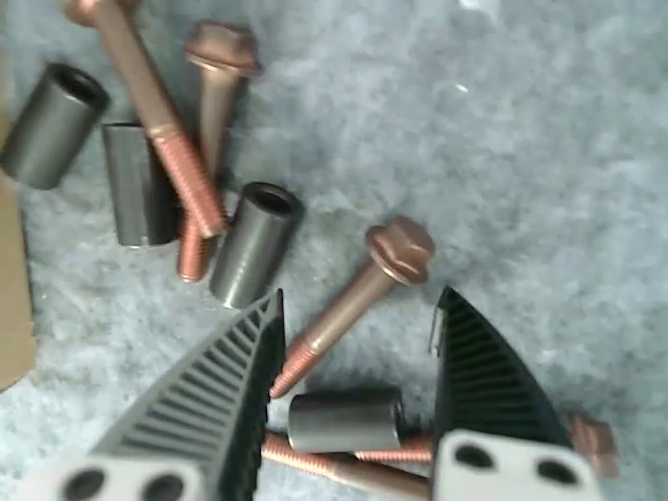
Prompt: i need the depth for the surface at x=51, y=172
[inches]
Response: 5.5 inches

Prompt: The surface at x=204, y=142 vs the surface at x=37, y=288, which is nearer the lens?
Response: the surface at x=204, y=142

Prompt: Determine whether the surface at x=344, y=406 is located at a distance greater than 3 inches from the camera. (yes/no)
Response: yes

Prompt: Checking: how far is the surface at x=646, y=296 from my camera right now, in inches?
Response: 4.8 inches

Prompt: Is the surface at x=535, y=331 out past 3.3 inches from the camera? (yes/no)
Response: yes

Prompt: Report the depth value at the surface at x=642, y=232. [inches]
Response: 4.6 inches

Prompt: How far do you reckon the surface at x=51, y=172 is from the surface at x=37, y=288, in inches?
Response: 2.0 inches

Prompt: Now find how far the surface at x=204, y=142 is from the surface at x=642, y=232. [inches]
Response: 4.5 inches

